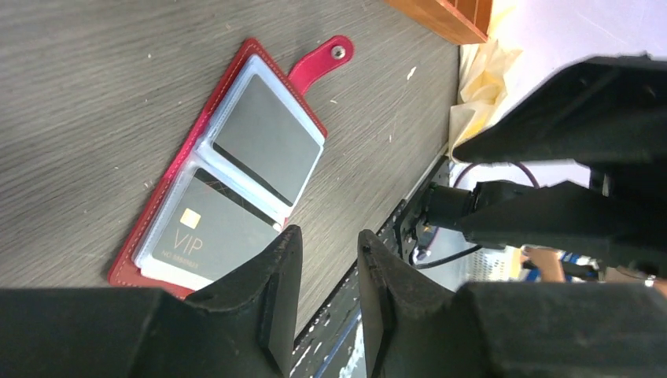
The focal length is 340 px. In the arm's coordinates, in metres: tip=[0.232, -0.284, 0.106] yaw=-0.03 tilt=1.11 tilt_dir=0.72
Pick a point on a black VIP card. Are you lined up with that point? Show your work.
Black VIP card: pixel (219, 231)
Where the gripper would land if it went straight down: (209, 204)
Gap right in the picture ≈ 0.006 m
Gap up in the picture ≈ -0.018 m
Picture right, in the arm's axes = (cos(yaw), sin(yaw)) = (cos(-0.03), sin(-0.03)) = (1.000, -0.030)
Picture up, in the arm's axes = (-sin(yaw), cos(yaw)) = (0.030, 1.000)
Move = gap right * picture right + gap up * picture up = 0.006 * (1.000, -0.030) + (-0.018) * (0.030, 1.000) = (0.005, -0.018) m
Target = tip + move = (0.232, -0.284) + (0.005, -0.018) = (0.237, -0.302) m
Length of the move = sqrt(0.005^2 + (-0.018)^2) = 0.019 m
Lined up (within 0.02 m)? 0.019 < 0.02, so yes
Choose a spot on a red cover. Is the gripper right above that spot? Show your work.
Red cover: pixel (318, 62)
Where the gripper would land if it went straight down: (209, 204)
Gap right in the picture ≈ 0.093 m
Gap up in the picture ≈ 0.088 m
Picture right, in the arm's axes = (cos(yaw), sin(yaw)) = (cos(-0.03), sin(-0.03)) = (1.000, -0.030)
Picture up, in the arm's axes = (-sin(yaw), cos(yaw)) = (0.030, 1.000)
Move = gap right * picture right + gap up * picture up = 0.093 * (1.000, -0.030) + 0.088 * (0.030, 1.000) = (0.096, 0.085) m
Target = tip + move = (0.232, -0.284) + (0.096, 0.085) = (0.328, -0.199) m
Length of the move = sqrt(0.096^2 + 0.085^2) = 0.128 m
Lined up (within 0.02 m)? 0.128 >= 0.02, so no
